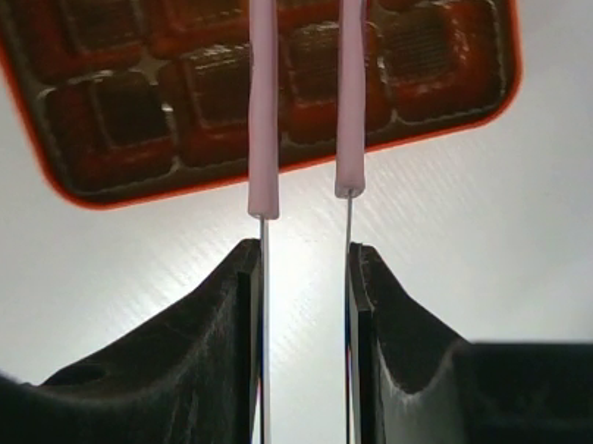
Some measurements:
Looking through the camera, pixel (559, 2) is about 27 centimeters away.
Pixel (97, 144) lies at roughly 25 centimeters from the camera.
In the real scene, pixel (97, 40) and pixel (33, 137) are separated by 4 centimeters, point to point.
Measured from the camera, pixel (46, 25) is 23 centimeters away.
In this image, the depth of pixel (383, 289) is roughly 11 centimeters.
Along the camera's viewing axis, pixel (310, 82) is 24 centimeters out.
Straight-line distance, pixel (310, 82) to pixel (383, 289): 15 centimeters.
Pixel (33, 137) has a depth from the camera of 23 centimeters.
